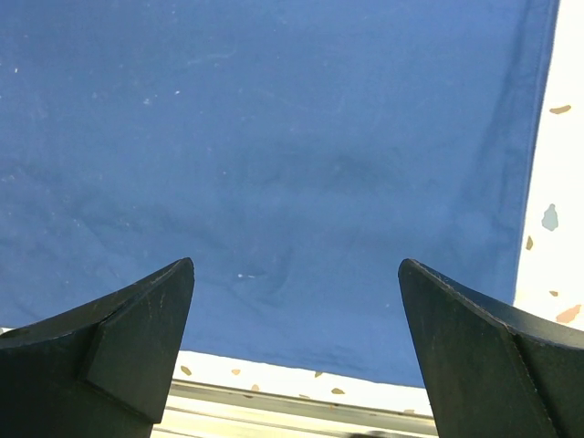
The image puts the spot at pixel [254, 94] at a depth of 268 mm.
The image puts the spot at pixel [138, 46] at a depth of 270 mm.
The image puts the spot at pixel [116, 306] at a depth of 93 mm.
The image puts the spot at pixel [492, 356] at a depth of 78 mm.
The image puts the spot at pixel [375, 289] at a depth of 293 mm.
